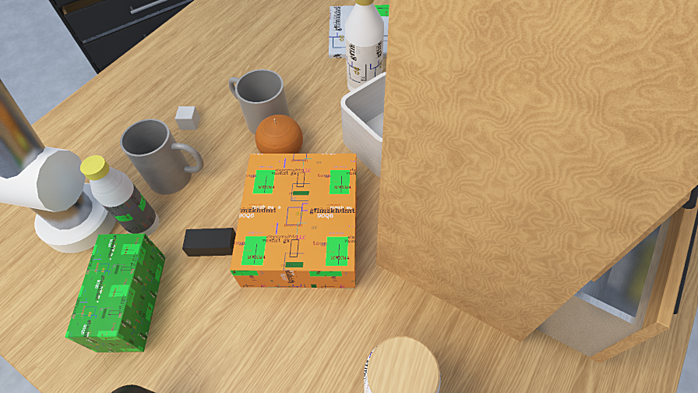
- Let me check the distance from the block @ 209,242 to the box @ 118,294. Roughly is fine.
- about 5 inches
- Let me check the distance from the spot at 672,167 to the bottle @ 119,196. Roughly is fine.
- about 23 inches
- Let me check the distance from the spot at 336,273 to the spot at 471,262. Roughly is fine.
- about 7 inches
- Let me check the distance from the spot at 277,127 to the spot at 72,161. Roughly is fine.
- about 11 inches
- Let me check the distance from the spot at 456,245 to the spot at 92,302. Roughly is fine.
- about 17 inches
